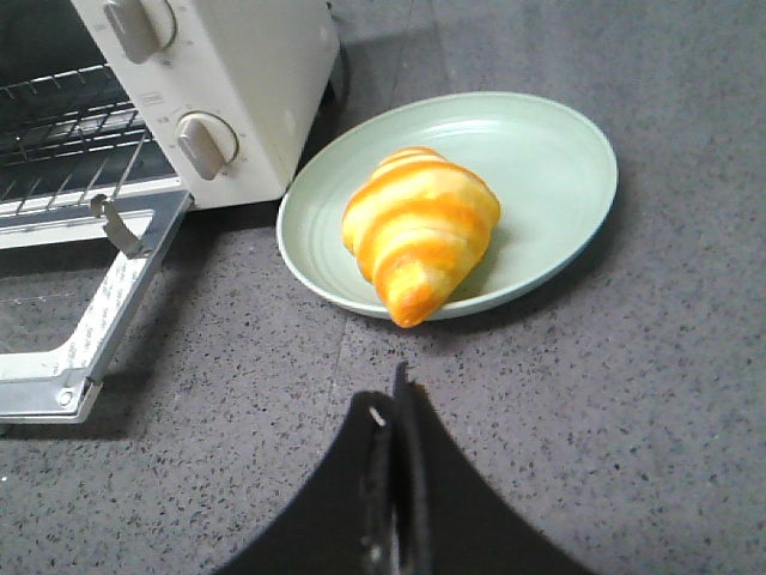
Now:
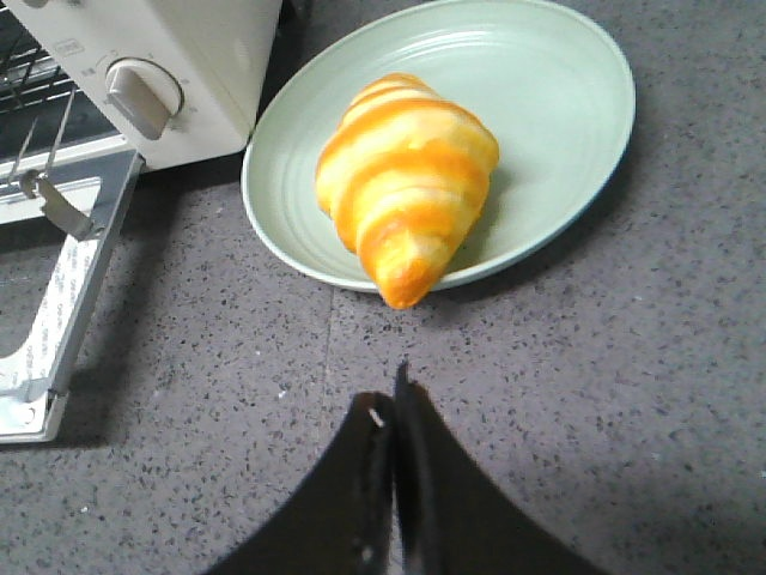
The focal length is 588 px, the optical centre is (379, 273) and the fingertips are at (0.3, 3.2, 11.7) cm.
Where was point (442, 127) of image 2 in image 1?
[454, 183]
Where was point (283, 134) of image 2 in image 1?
[316, 188]
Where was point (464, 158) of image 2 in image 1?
[471, 211]
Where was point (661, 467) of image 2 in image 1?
[621, 476]
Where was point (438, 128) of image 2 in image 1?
[451, 184]
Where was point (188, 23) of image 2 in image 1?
[252, 90]
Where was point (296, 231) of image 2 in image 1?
[319, 267]
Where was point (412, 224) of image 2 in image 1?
[422, 256]
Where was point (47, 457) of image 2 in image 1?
[68, 446]
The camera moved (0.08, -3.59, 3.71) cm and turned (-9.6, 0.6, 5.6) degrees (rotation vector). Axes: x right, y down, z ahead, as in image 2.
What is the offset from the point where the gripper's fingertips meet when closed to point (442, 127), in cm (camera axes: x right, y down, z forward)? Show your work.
Match in image 1: (454, 183)
Lens distortion: small
Corrected for the turn = (454, 183) rotated by (9.6, -0.6, -5.6) degrees = (436, 72)
Disparity in y = 72 - 127 = -55 px
Pixels from centre = 72 - 273 = -201 px
Depth = (focal length * move down - pixels from centre * move ahead) / disparity = (588 * (-3.59) - (-201) * 3.71) / (-55) = (-2110.92 - (-745.71)) / (-55) = -1365.21 / (-55) = 24.8 cm
Right of the camera = (x - centre x) * depth / focal length = (442 - 379) * 24.8 / 588 = 2.7 cm
Down from the camera = (y - centre y) * depth / focal length = (127 - 273) * 24.8 / 588 = -6.2 cm
Offset = (right, down, depth) - fingertips = (2.7, -6.2, 24.8) - (0.3, 3.2, 11.7) = (2.4, -9.4, 13.1) cm
Between the fingers? no
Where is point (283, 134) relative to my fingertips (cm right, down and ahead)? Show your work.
Match in image 1: (316, 188)
Lens distortion: small
Corrected for the turn = (316, 188) rotated by (9.6, -0.6, -5.6) degrees = (294, 91)
Disparity in y = 91 - 134 = -43 px
Pixels from centre = 91 - 273 = -182 px
Depth = (focal length * move down - pixels from centre * move ahead) / disparity = (588 * (-3.59) - (-182) * 3.71) / (-43) = (-2110.92 - (-675.22)) / (-43) = -1435.7 / (-43) = 33.4 cm
Right of the camera = (x - centre x) * depth / focal length = (283 - 379) * 33.4 / 588 = -5.5 cm
Down from the camera = (y - centre y) * depth / focal length = (134 - 273) * 33.4 / 588 = -7.9 cm
Offset = (right, down, depth) - fingertips = (-5.5, -7.9, 33.4) - (0.3, 3.2, 11.7) = (-5.8, -11.1, 21.7) cm
Between the fingers? no
